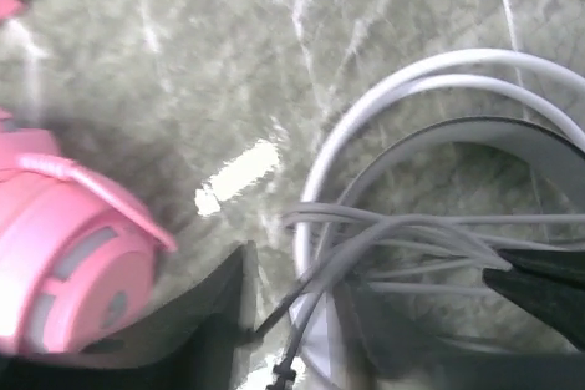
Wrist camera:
Operator: I need the distance between the fingertips and the pink headphones at (42, 267). Measure in centimetres.
Robot: 9.4
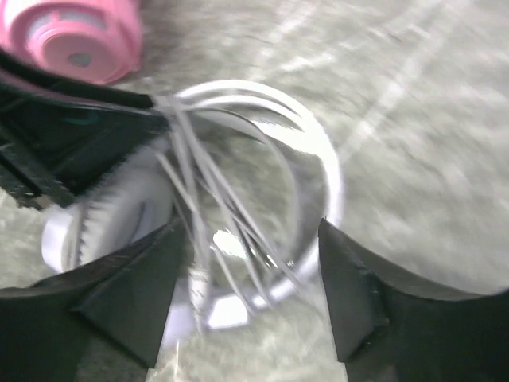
Operator: I need the distance between the fingertips and the earcup cushion at (137, 191). Measure in centimetres.
Robot: 11.4
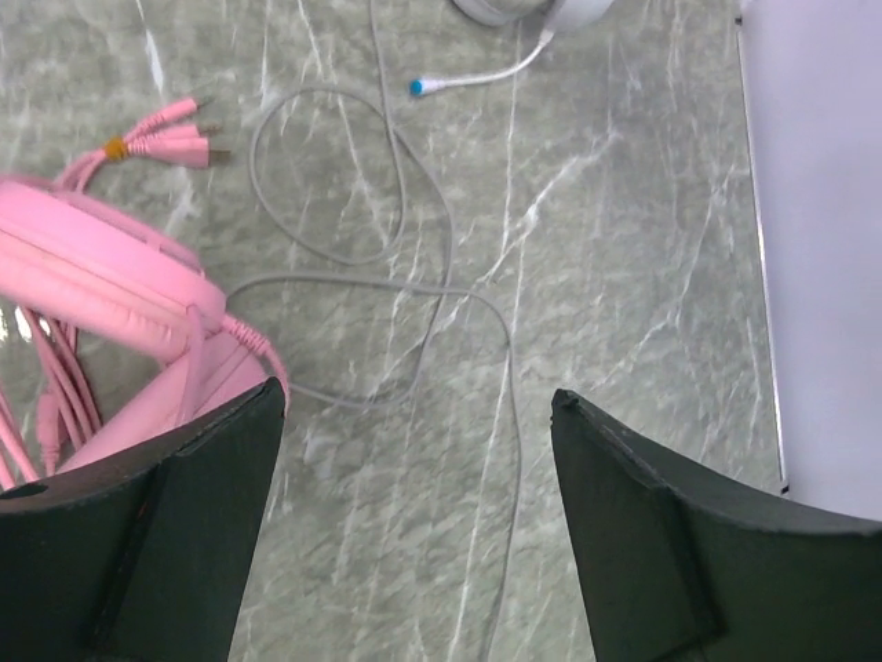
Operator: I need the distance between the fingertips and the pink headphones at (84, 268). Measure in centimetres.
Robot: 13.2
